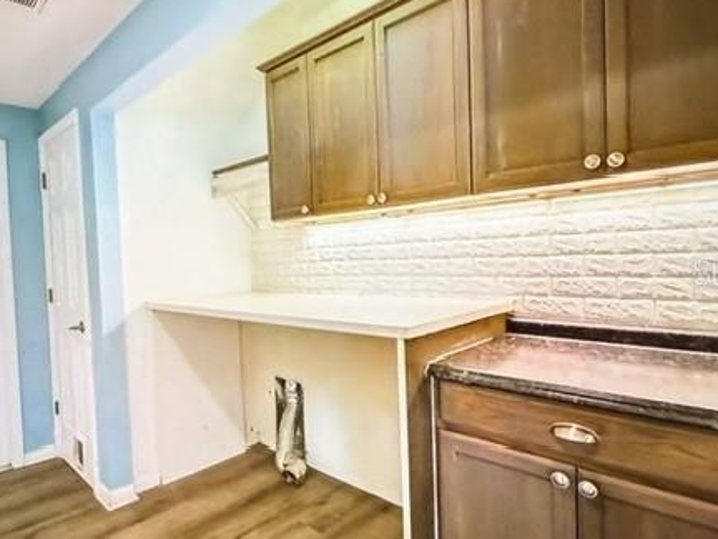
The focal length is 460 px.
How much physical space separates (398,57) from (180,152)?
1463 millimetres

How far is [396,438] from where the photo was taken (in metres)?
2.22

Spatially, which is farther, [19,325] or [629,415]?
[19,325]

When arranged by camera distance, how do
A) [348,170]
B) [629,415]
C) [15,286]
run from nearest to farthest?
1. [629,415]
2. [348,170]
3. [15,286]

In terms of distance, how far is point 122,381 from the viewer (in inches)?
91.0

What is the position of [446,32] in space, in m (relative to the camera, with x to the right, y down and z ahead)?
(0.28, -0.79, 1.57)

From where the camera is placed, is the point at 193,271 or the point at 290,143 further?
the point at 193,271

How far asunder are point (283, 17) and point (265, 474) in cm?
252

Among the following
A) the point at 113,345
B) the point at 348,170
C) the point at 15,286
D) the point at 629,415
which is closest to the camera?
the point at 629,415

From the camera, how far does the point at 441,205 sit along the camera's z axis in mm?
1786

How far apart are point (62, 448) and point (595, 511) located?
306cm

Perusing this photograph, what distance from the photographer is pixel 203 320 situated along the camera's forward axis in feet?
8.75

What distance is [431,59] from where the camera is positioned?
5.30 feet

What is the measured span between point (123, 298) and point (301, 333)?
98cm

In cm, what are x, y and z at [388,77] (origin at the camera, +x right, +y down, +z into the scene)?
(10, -72, 174)

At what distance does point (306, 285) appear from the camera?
8.63ft

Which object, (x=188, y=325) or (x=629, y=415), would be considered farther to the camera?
(x=188, y=325)

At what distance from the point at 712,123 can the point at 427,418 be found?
1.03m

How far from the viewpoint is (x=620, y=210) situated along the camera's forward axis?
5.16 ft

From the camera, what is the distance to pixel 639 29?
1.23 meters

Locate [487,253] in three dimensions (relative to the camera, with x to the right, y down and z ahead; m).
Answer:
(0.51, -0.06, 1.89)

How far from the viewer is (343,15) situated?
7.65 ft

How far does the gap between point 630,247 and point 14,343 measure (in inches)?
129
